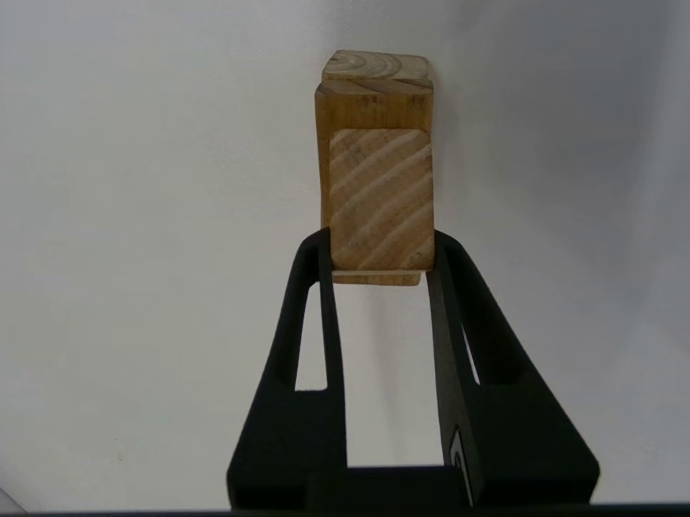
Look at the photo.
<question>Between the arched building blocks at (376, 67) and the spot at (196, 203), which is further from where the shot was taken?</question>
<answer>the spot at (196, 203)</answer>
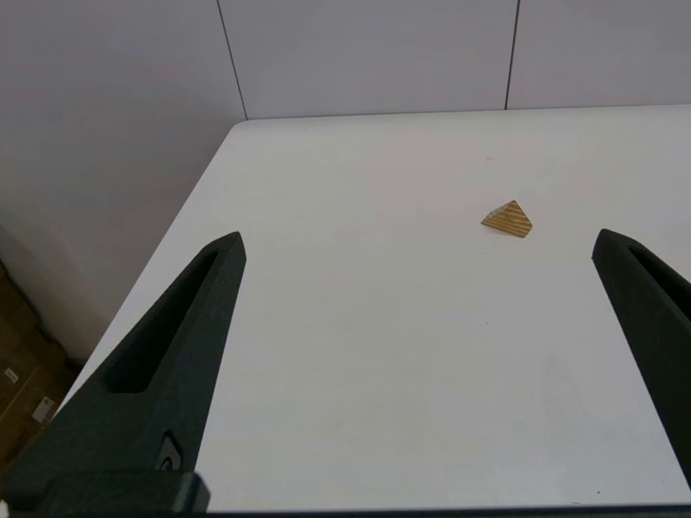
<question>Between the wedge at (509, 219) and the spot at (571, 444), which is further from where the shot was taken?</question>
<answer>the wedge at (509, 219)</answer>
